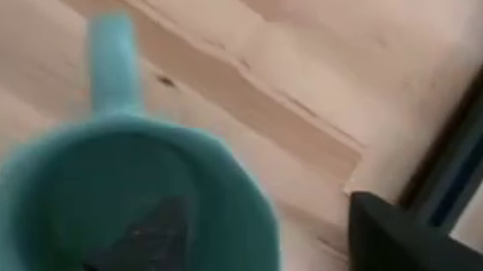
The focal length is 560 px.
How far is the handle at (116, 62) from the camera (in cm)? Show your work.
Actual size ≈ 1.9 cm
Edges: (90, 65), (136, 61)
Size in the image = √((136 − 90)² + (65 − 61)²) = 46 px
Distance = focal length × actual size ÷ size in the image = 560 × 1.9 ÷ 46 = 23.1 cm
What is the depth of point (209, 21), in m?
0.239
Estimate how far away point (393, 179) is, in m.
0.257
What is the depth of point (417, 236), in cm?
8.4
